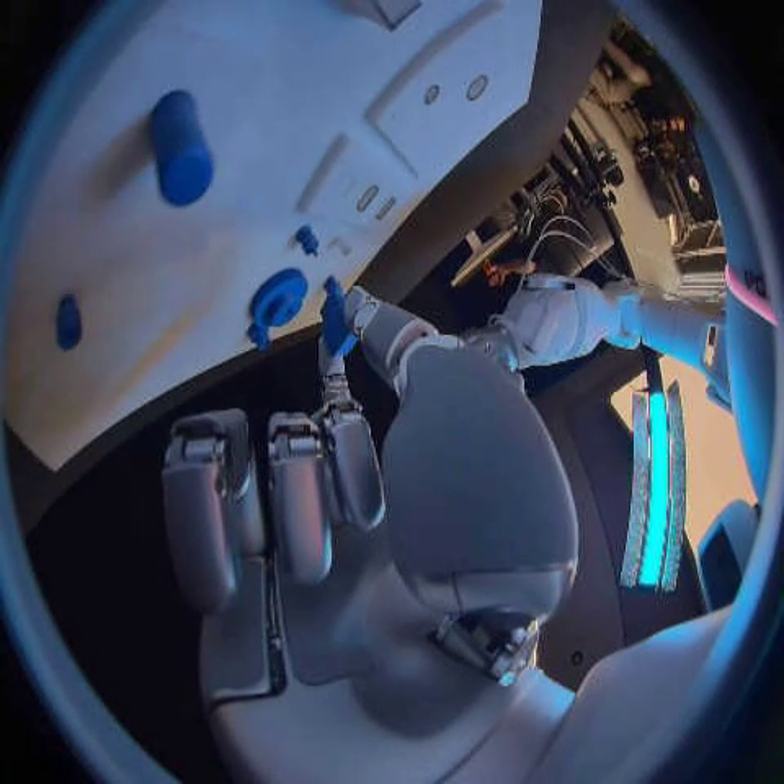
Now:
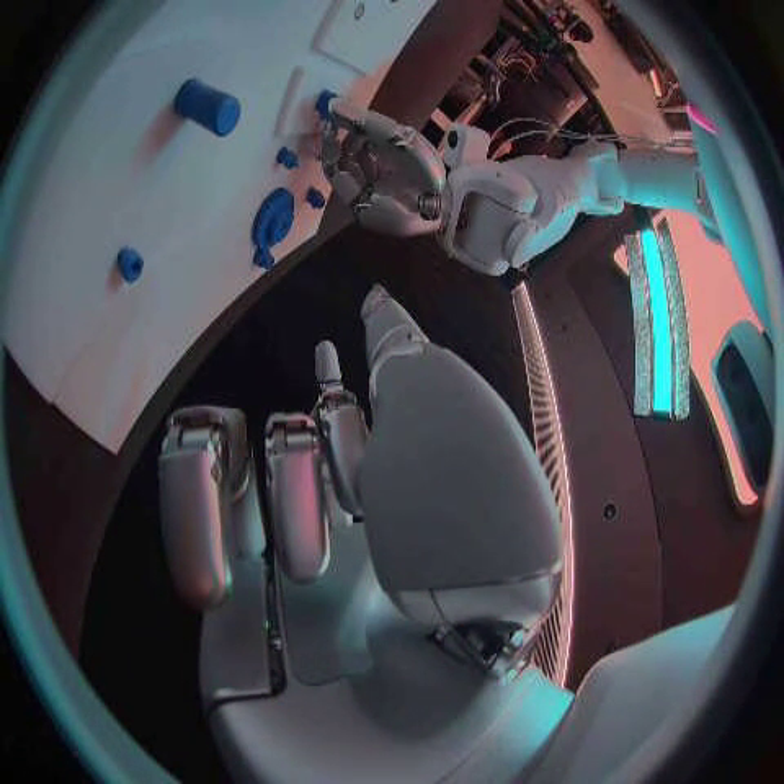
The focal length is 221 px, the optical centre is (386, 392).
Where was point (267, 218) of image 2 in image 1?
[271, 295]
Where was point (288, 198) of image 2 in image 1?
[301, 282]
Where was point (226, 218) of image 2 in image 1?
[219, 282]
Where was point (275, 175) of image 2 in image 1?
[290, 253]
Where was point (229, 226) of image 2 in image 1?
[222, 291]
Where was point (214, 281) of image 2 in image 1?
[195, 342]
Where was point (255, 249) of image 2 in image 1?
[251, 322]
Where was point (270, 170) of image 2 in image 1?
[284, 246]
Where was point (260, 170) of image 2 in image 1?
[272, 242]
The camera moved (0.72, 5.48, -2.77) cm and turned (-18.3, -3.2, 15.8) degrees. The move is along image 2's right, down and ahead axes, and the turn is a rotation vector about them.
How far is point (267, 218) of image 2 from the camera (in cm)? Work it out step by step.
In image 1: (271, 295)
Lens distortion: too large to triangulate
Depth by eye ≈ 18.3 cm
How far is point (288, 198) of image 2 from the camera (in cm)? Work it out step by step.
In image 1: (301, 282)
Lens distortion: too large to triangulate
Depth by eye ≈ 19.3 cm
